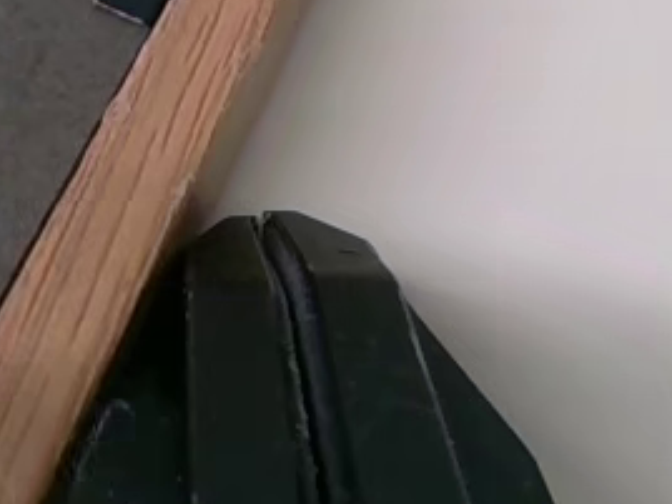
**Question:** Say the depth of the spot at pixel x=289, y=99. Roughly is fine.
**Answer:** about 5 in

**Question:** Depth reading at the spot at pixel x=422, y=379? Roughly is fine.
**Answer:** about 3 in

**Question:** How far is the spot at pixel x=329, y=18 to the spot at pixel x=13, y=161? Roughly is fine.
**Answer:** about 2 in

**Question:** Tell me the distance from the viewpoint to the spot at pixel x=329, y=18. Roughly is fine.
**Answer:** about 5 in

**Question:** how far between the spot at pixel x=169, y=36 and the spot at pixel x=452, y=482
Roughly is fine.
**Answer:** about 2 in

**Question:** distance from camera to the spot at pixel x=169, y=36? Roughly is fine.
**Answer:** about 3 in

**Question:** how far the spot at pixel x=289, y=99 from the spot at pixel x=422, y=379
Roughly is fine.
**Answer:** about 2 in

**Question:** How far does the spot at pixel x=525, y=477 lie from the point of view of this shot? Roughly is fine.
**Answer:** about 3 in

